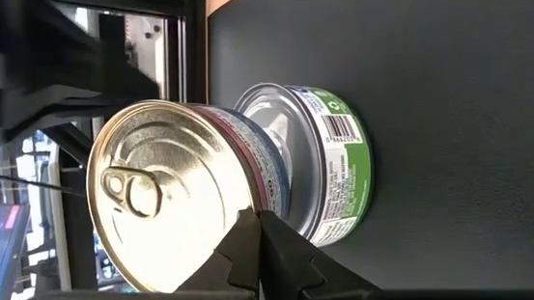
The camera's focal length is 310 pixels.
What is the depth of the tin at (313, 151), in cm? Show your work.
True size ≈ 6.8 cm
Opposite edges: (283, 86), (351, 230)
Apparent size = √((351 − 283)² + (230 − 86)²) = 159 px
Depth = focal length × true size / apparent size = 310 × 6.8 / 159 = 13.3 cm
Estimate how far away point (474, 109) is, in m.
0.098
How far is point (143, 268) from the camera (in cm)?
13.4
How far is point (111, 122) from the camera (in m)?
0.132
